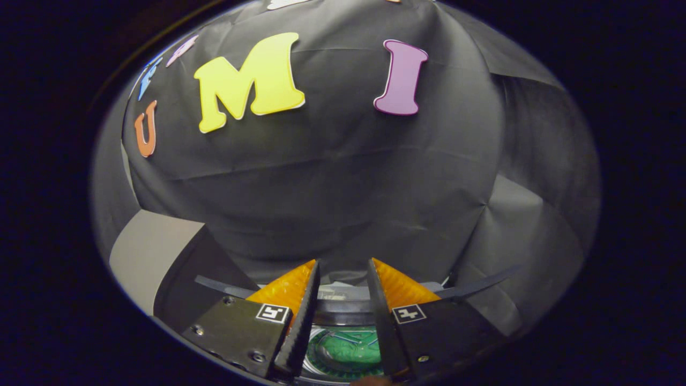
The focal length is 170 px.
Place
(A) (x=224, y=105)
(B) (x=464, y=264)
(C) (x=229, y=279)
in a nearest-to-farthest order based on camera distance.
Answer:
(C) (x=229, y=279) → (A) (x=224, y=105) → (B) (x=464, y=264)

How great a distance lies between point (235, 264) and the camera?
0.819ft

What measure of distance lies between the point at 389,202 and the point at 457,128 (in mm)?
363

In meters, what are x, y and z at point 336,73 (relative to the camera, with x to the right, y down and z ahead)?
(-0.030, -0.355, 0.331)

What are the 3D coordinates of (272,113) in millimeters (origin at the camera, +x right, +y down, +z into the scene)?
(-202, -250, 380)

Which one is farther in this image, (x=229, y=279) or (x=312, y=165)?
(x=312, y=165)

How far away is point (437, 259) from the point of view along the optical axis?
2.007ft

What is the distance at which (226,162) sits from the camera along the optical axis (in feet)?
1.509

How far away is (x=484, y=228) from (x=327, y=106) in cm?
62.9

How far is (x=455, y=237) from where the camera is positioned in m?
0.523

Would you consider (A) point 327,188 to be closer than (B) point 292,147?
No

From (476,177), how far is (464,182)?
4.4 cm

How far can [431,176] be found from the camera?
0.496m

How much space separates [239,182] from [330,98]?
16.78 inches

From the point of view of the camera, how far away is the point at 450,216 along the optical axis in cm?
50.9

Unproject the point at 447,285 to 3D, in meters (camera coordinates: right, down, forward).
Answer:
(0.502, 0.520, 0.639)

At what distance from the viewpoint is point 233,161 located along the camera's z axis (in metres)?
0.459

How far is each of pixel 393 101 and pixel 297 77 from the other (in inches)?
10.41

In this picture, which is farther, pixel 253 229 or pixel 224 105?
pixel 253 229

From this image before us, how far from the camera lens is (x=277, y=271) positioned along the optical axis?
89.3 centimetres

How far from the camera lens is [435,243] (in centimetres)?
58.4

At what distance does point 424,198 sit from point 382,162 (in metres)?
0.202

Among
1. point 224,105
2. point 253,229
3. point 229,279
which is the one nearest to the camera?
point 229,279
